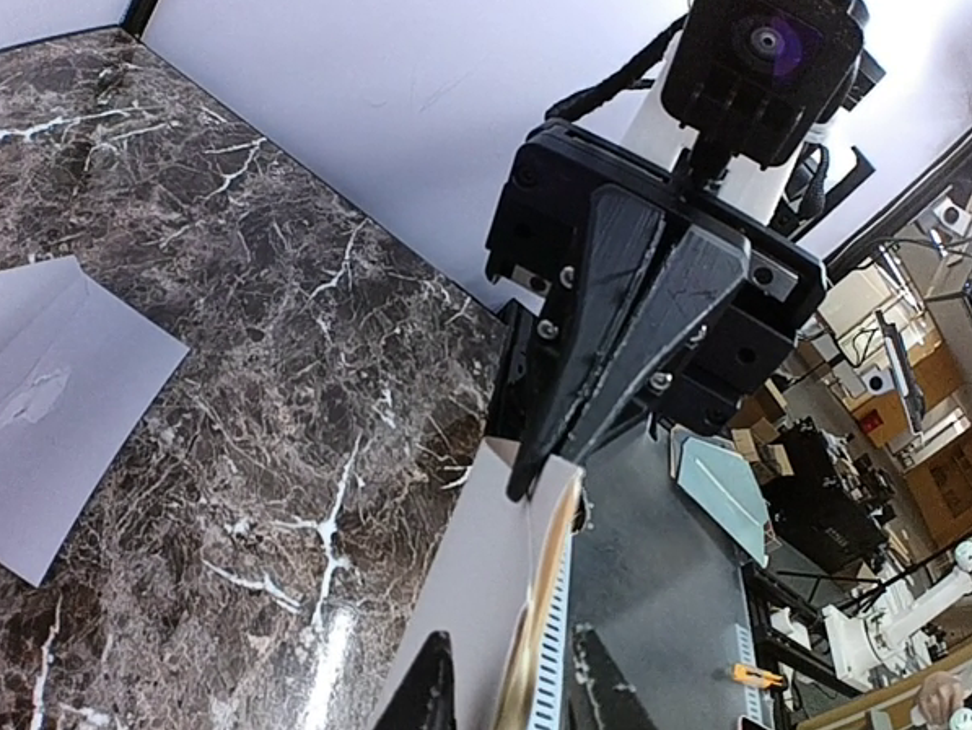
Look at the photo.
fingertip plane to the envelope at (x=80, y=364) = 8.6 in
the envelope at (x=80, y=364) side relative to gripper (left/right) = left
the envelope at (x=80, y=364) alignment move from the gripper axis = left 11.5 in; down 1.8 in
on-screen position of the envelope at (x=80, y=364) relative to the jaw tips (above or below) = above
